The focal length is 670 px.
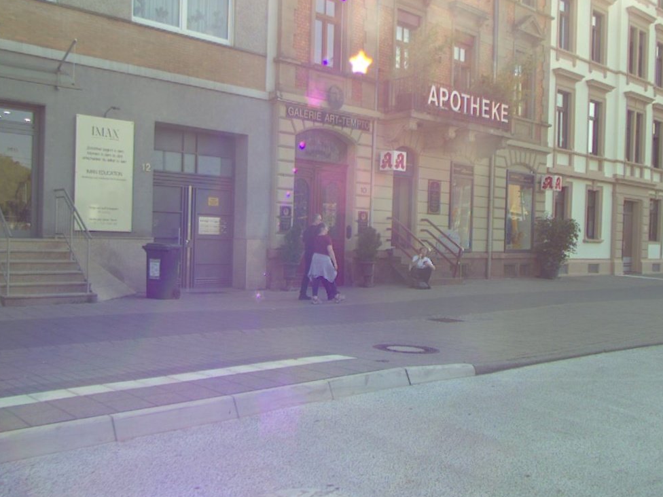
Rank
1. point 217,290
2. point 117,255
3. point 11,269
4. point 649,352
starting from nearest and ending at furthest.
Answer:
point 649,352 < point 11,269 < point 117,255 < point 217,290

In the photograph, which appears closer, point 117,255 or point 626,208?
point 117,255

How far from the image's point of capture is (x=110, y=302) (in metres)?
11.2

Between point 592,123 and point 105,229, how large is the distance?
22.3m

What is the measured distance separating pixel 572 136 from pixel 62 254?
68.5 feet

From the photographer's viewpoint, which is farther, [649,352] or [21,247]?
[21,247]

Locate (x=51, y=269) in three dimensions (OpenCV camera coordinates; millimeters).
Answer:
(-4944, 349, 11473)

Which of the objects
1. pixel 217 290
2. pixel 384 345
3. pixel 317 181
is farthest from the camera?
pixel 317 181

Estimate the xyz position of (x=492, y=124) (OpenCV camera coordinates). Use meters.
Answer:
(4.84, -3.64, 21.07)

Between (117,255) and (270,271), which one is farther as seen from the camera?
(270,271)

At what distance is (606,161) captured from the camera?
28.5 meters

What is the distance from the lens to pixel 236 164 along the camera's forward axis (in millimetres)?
16157

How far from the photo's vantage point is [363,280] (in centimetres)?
1839

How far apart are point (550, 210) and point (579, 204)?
7.14 ft

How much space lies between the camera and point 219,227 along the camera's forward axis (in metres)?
16.0

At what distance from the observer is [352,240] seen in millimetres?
18226

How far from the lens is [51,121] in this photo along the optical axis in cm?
1247

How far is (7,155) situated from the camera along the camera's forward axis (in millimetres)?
19456

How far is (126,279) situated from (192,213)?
8.17 ft

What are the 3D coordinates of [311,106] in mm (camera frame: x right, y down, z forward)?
(-525, -3425, 16847)

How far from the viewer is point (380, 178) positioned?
18954mm

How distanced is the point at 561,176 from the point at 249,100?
1325cm

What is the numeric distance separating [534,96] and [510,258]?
6.05 metres
